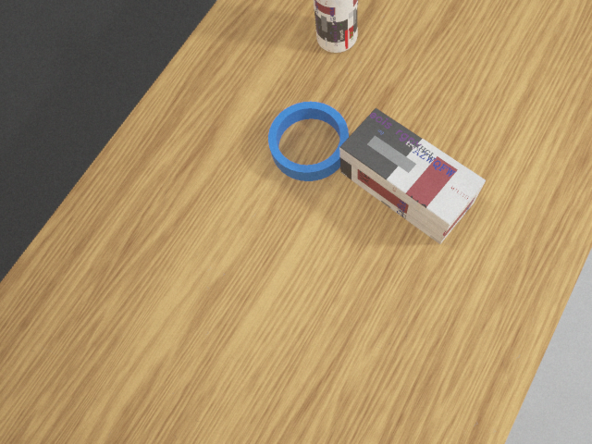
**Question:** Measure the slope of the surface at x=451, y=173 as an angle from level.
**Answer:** Around 0°

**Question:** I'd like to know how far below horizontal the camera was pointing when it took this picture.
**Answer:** Around 68°

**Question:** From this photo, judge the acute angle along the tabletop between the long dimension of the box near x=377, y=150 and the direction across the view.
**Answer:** Around 41°

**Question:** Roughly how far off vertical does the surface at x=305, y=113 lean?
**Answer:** Around 1°

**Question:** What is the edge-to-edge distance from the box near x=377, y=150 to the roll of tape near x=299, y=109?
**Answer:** Around 5 millimeters

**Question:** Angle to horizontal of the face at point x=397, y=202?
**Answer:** Around 90°

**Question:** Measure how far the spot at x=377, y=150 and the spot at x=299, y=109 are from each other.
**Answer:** Around 126 millimeters

